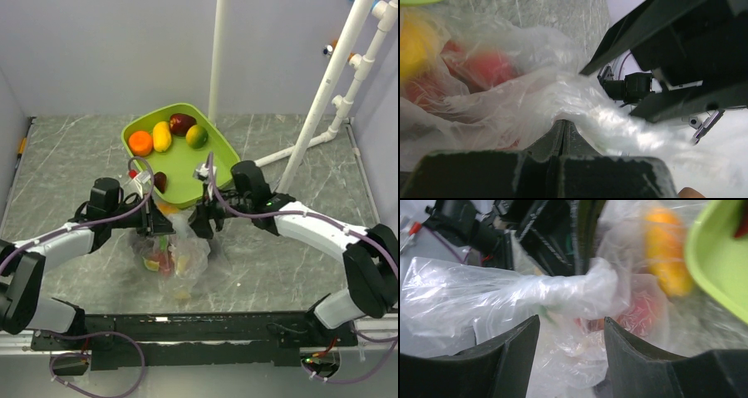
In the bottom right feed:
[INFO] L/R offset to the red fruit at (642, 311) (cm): right by 9
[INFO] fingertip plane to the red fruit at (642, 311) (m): 0.05
